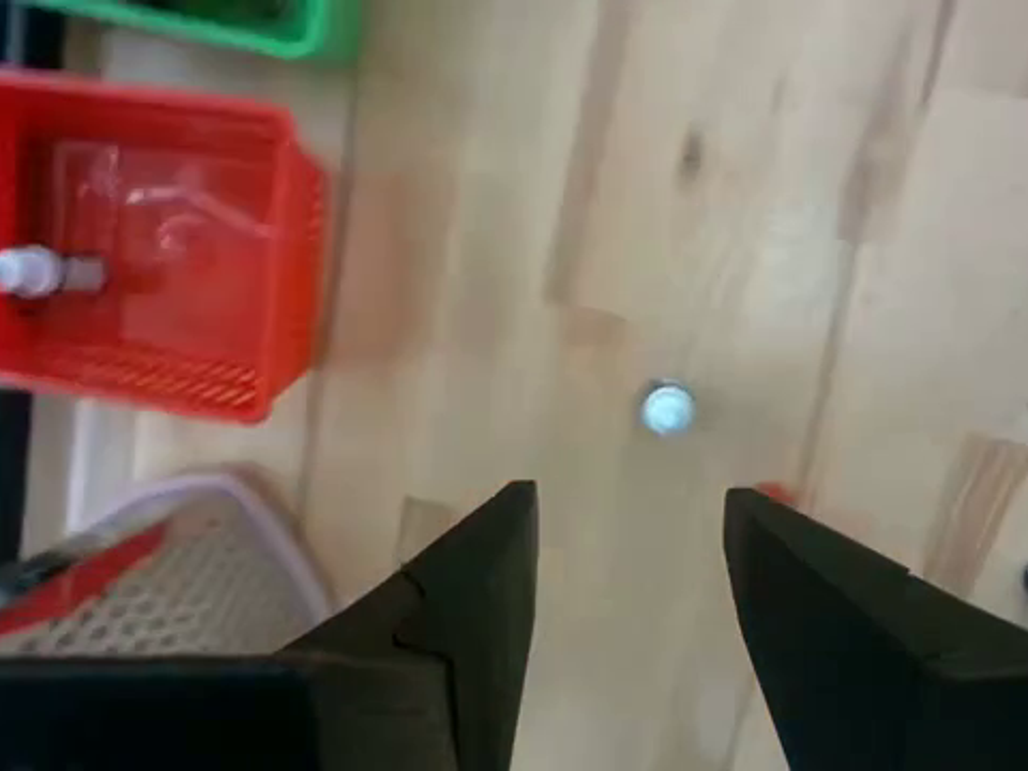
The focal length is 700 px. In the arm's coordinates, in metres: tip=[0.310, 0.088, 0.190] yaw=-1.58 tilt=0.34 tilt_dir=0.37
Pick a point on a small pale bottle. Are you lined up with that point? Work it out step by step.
Small pale bottle: at (667, 407)
Spot straight below the gripper: (652, 432)
Offset right in the picture ≈ 0.005 m
Offset up in the picture ≈ 0.009 m
Picture right, in the arm's axes = (cos(yaw), sin(yaw)) = (cos(-1.58), sin(-1.58)) = (-0.009, -1.000)
Picture up, in the arm's axes = (-sin(yaw), cos(yaw)) = (1.000, -0.009)
Move = offset right × picture right + offset up × picture up = 0.005 × (-0.009, -1.000) + 0.009 × (1.000, -0.009) = (0.009, -0.005) m
Target = tip + move = (0.310, 0.088) + (0.009, -0.005) = (0.319, 0.083) m
Distance to move = √(0.009² + (-0.005)²) = 0.010 m
Lined up (within 0.02 m)? 0.010 < 0.02, so yes
